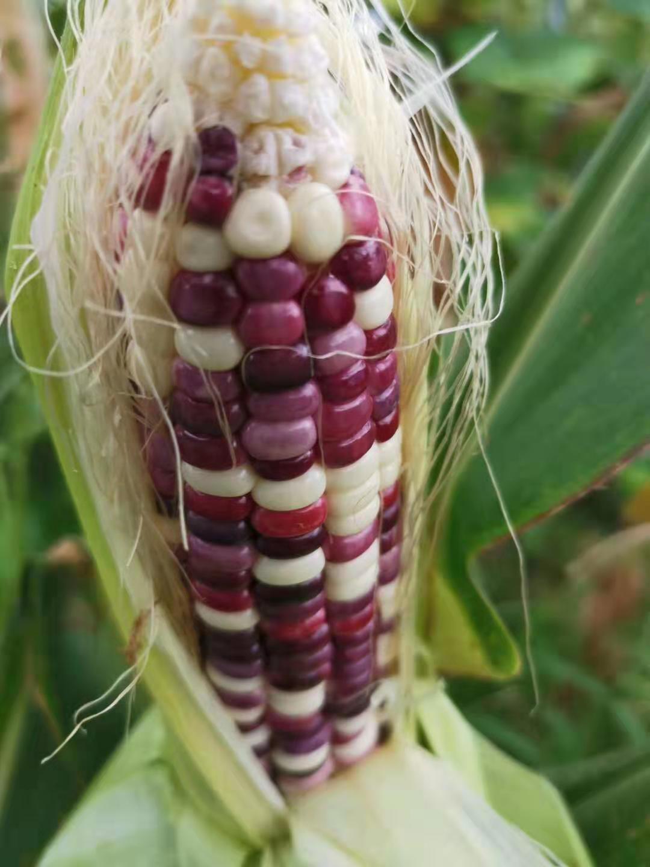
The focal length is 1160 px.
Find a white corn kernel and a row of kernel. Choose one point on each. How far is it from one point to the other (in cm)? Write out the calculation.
White corn kernel: pixel (315, 223), depth ≈ 13.5 cm
Row of kernel: pixel (352, 463), depth ≈ 15.3 cm
Gap across the image ≈ 2.9 cm
Depth gap = 15.3 − 13.5 = 1.8 cm
Straight-line distance = √(gap across the image² + depth gap²) = √(2.9² + 1.8²) = 3.4 cm
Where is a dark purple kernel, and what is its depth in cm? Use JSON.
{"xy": [207, 415], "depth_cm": 14.3}
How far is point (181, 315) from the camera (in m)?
0.14
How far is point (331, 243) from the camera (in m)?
0.14
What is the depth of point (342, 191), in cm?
13.8
